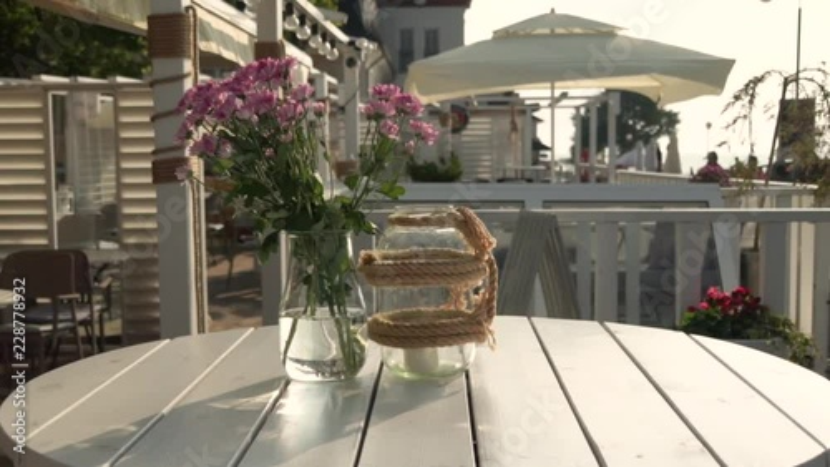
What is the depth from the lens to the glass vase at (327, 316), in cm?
175.4
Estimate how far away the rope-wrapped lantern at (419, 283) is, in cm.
183.8
